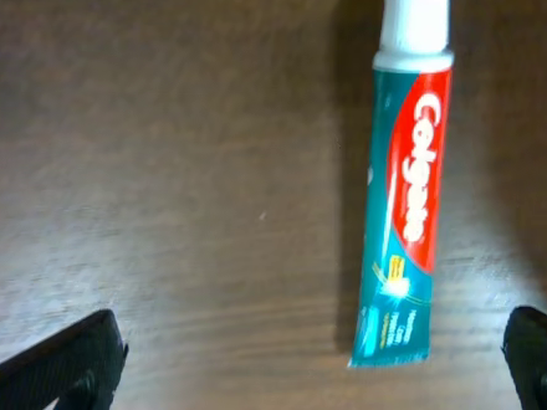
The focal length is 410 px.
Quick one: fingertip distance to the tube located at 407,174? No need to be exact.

The straight-line distance between the gripper tips and the tube located at 407,174 is 0.05 m.

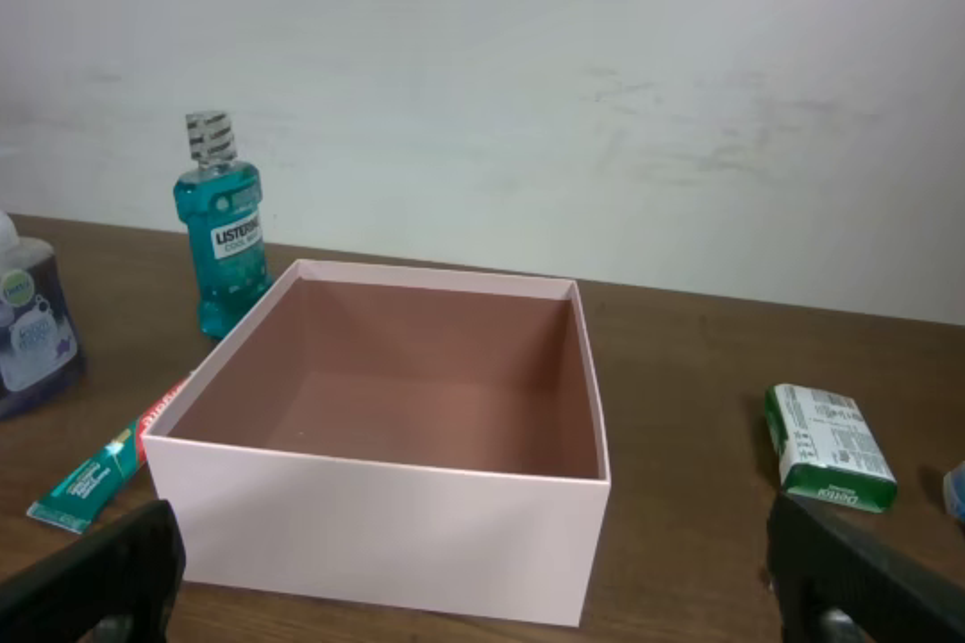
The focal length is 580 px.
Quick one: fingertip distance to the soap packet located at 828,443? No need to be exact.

The straight-line distance between the gripper tips and the soap packet located at 828,443 is 0.34 m.

